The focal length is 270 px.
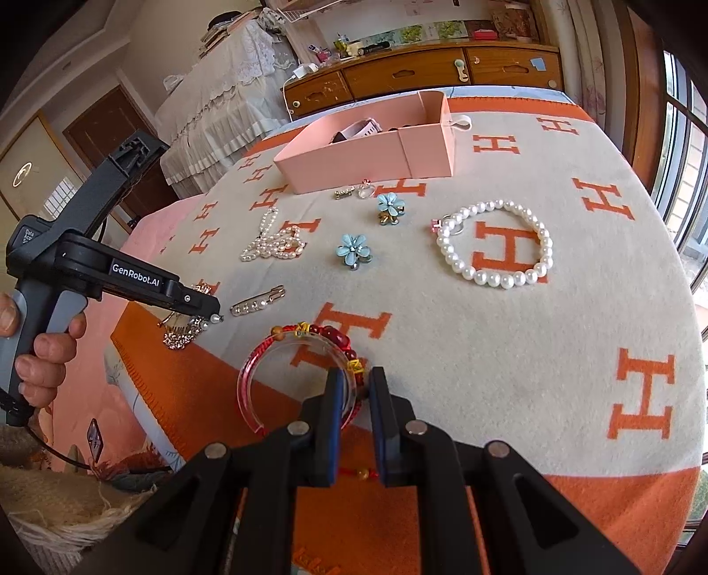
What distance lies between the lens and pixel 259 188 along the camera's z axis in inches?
13.34

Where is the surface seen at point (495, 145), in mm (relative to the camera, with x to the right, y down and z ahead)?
(138, -157, 206)

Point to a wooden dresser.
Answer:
[421, 74]

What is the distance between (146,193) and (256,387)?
345.5cm

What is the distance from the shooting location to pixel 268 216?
0.273 m

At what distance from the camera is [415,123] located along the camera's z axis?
271 mm

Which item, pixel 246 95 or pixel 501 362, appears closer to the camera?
pixel 501 362

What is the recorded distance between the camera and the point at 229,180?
1.437 ft

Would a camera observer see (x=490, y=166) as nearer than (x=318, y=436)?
No

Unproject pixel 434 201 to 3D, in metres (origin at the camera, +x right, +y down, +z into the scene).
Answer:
(0.060, -0.078, 0.188)

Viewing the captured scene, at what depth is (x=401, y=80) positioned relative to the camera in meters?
0.752

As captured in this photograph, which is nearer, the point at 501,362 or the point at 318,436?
the point at 318,436

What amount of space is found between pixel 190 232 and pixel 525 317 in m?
0.450

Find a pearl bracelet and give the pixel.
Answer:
(500, 247)

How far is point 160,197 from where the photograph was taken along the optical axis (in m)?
2.376

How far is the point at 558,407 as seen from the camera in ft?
0.288

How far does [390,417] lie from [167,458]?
18.7 centimetres

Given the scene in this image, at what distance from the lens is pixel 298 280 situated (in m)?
0.193

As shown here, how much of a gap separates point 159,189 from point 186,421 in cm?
337.9

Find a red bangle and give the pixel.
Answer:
(283, 354)
